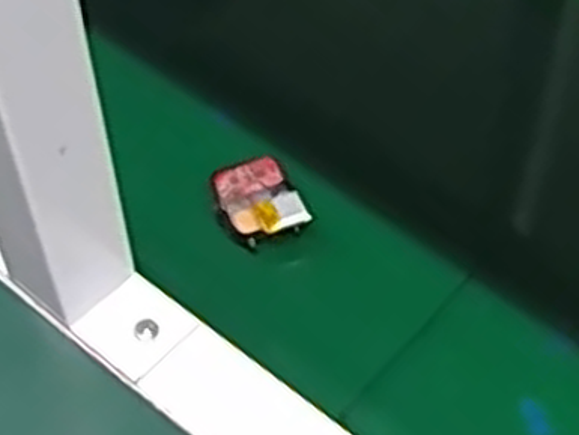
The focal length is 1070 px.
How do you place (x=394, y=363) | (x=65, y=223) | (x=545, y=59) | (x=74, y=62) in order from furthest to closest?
(x=545, y=59) → (x=394, y=363) → (x=65, y=223) → (x=74, y=62)

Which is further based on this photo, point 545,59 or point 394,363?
point 545,59

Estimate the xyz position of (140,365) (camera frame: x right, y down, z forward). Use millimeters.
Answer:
(-62, 61, 452)

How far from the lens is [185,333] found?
0.460 metres

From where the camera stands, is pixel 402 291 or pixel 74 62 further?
pixel 402 291

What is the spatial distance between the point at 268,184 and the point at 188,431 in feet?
0.414

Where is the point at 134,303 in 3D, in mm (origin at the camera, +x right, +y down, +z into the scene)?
(-67, 37, 467)

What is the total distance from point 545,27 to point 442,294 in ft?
1.155

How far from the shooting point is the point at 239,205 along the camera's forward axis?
506 millimetres

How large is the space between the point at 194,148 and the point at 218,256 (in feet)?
0.173

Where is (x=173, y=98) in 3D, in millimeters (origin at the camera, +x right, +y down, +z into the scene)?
(-53, -55, 496)

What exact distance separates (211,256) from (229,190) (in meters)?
0.037

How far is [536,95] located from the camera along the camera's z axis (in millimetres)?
827

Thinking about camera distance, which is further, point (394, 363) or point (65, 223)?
point (394, 363)

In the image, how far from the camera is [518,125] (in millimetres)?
848

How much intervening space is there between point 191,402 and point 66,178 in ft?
0.351

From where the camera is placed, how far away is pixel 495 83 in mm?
798

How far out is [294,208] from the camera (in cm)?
48.6

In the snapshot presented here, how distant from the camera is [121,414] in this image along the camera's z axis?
0.438m

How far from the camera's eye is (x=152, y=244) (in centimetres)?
47.7

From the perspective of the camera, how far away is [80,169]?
40.5 centimetres

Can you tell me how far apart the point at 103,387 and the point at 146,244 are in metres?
0.067

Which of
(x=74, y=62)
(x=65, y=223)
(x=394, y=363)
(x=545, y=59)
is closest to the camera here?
(x=74, y=62)
